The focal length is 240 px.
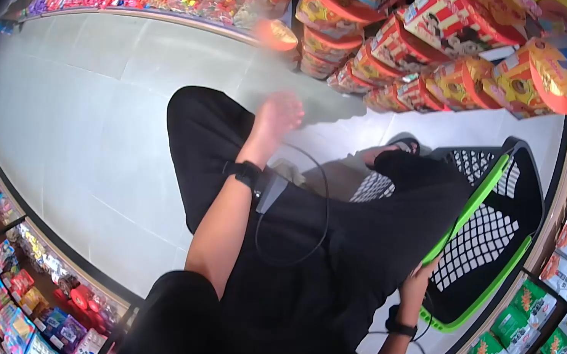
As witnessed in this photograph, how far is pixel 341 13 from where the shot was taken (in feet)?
0.886

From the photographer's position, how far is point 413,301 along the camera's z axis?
0.357 metres

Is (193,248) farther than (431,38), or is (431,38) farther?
(193,248)

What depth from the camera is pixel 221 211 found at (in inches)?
12.74

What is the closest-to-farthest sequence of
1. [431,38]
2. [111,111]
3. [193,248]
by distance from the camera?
[431,38] < [193,248] < [111,111]

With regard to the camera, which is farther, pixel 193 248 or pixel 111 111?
pixel 111 111

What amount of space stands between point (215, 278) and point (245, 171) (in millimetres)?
162

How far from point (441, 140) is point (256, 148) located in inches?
36.90

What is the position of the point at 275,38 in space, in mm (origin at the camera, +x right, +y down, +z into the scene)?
(-29, -358, 529)

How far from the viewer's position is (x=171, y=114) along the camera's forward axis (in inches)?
16.05

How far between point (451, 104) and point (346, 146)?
0.577 meters

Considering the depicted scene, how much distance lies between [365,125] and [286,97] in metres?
0.562

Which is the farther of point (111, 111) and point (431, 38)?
point (111, 111)

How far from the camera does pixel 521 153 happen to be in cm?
43.0

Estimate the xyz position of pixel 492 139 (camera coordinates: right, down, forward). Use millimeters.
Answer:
(1123, -247, 891)

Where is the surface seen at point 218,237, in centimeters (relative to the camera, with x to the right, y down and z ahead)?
(-9.3, 8.4, 31.6)

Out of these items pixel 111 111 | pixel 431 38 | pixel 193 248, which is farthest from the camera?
pixel 111 111

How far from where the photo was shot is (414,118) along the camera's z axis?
2.920 ft

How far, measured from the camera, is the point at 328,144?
2.908 ft

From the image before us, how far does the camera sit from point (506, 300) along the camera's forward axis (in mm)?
959

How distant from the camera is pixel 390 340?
33.6 centimetres

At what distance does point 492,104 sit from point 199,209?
1.785ft

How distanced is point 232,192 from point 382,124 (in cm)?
78.3
